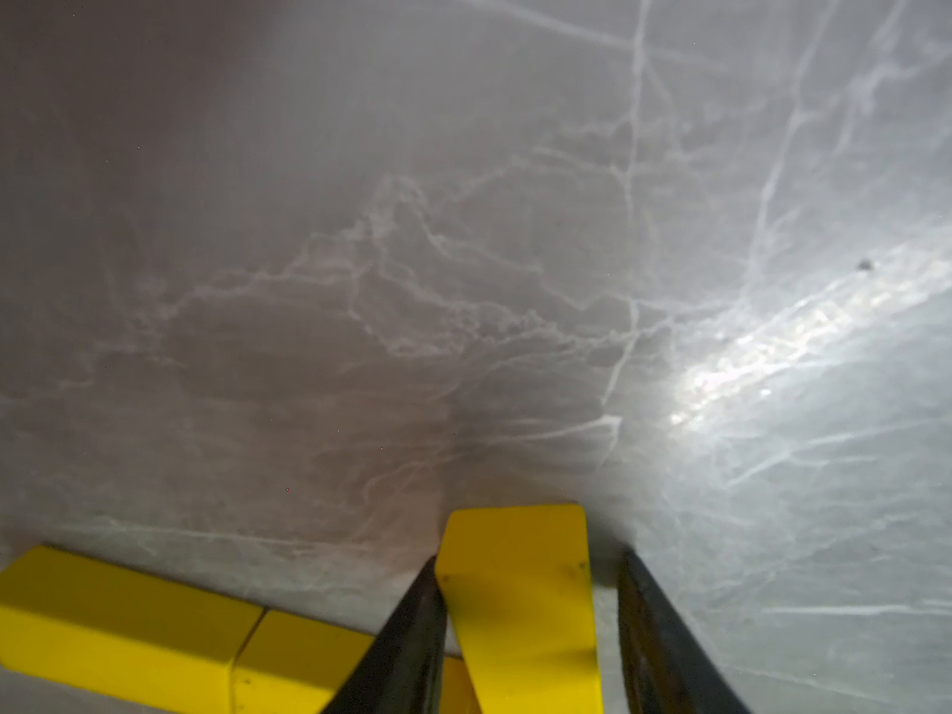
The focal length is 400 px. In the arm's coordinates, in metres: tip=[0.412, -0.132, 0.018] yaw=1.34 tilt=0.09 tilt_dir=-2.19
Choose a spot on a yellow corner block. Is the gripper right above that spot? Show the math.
Yellow corner block: at (299, 658)
Spot straight below the gripper: (535, 577)
Offset right in the picture ≈ -0.060 m
Offset up in the picture ≈ -0.023 m
Picture right, in the arm's axes = (cos(yaw), sin(yaw)) = (cos(1.34), sin(1.34)) = (0.229, 0.973)
Picture up, in the arm's axes = (-sin(yaw), cos(yaw)) = (-0.973, 0.229)
Move = offset right × picture right + offset up × picture up = -0.060 × (0.229, 0.973) + (-0.023) × (-0.973, 0.229) = (0.009, -0.064) m
Target = tip + move = (0.412, -0.132) + (0.009, -0.064) = (0.421, -0.196) m
Length of the move = √(0.009² + (-0.064)²) = 0.065 m
Lined up (within 0.02 m)? 0.065 ≥ 0.02, so no
